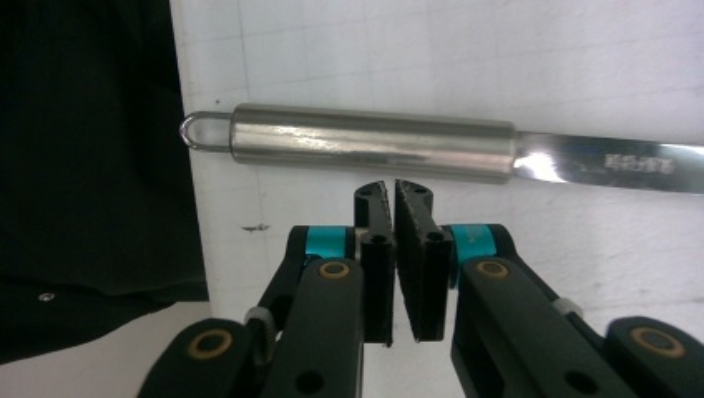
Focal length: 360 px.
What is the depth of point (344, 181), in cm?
13.9
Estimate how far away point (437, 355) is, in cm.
14.0
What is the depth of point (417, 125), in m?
0.124
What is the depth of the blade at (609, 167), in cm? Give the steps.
Actual size ~ 1.6 cm
Edges: (608, 184), (612, 138)
Apparent size = sqrt((612 - 608)**2 + (184 - 138)**2) = 46 px
Depth = focal length * actual size / apparent size = 360 * 1.6 / 46 = 12.5 cm
